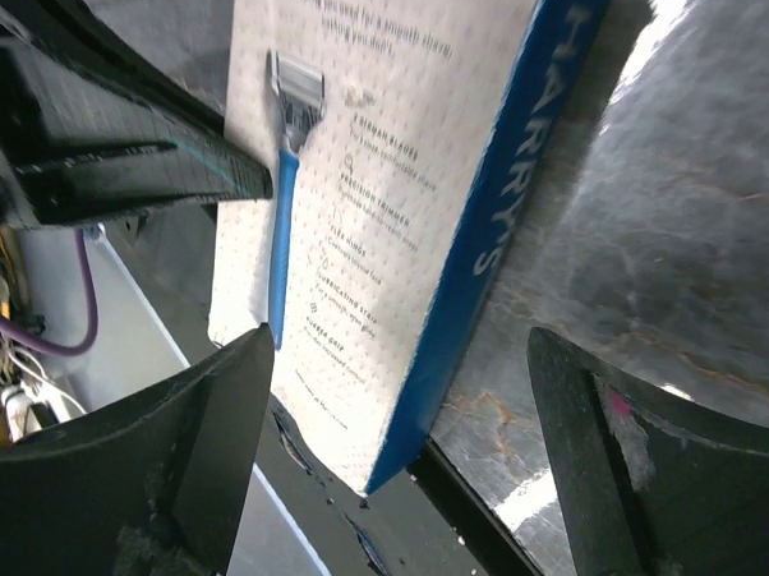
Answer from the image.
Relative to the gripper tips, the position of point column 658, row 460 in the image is lower.
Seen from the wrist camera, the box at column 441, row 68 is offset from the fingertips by 0.011 meters to the right.
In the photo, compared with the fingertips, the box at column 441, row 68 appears higher.
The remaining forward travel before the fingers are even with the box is 0.040 meters.
